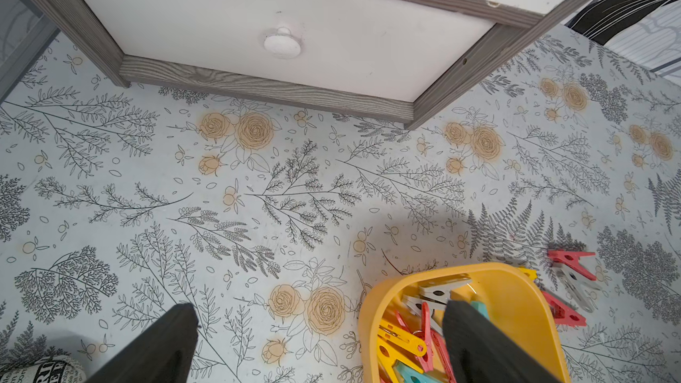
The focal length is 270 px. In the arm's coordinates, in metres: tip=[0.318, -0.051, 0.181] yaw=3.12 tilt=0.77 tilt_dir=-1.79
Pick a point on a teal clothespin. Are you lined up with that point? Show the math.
Teal clothespin: pixel (418, 381)
Where the gripper would land, going straight down: (283, 270)
Gap right in the image ≈ 0.125 m
Gap up in the image ≈ -0.089 m
Image right, in the arm's axes = (cos(yaw), sin(yaw)) = (cos(3.12), sin(3.12)) = (-1.000, 0.022)
Image up, in the arm's axes = (-sin(yaw), cos(yaw)) = (-0.022, -1.000)
Move = gap right * image right + gap up * image up = 0.125 * (-1.000, 0.022) + (-0.089) * (-0.022, -1.000) = (-0.123, 0.092) m
Goal = tip + move = (0.318, -0.051) + (-0.123, 0.092) = (0.195, 0.041) m
Distance to move = sqrt((-0.123)^2 + 0.092^2) = 0.154 m
Lined up (within 0.02 m)? 0.154 >= 0.02, so no
